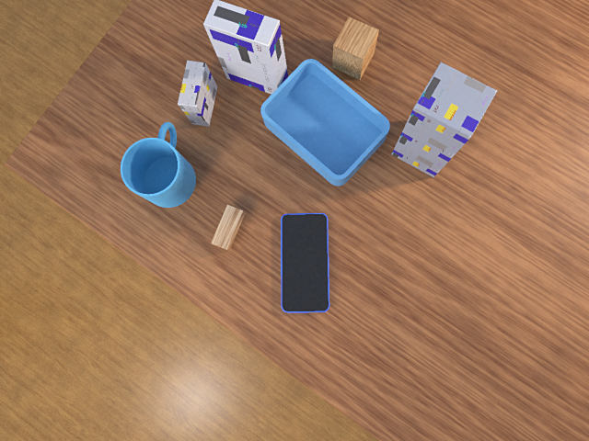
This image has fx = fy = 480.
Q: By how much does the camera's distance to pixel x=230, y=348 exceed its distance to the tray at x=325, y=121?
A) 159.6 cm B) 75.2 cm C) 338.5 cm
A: B)
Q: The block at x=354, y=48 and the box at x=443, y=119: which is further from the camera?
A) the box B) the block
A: B)
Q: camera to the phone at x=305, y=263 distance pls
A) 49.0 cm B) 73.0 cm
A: B)
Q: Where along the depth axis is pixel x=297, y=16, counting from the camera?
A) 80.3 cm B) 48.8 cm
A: A)
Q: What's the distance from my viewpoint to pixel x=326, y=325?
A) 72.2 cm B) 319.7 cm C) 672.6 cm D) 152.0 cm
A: A)
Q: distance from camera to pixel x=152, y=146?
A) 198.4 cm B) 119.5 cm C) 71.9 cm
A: C)
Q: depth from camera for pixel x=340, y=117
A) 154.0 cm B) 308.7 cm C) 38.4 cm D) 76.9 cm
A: D)
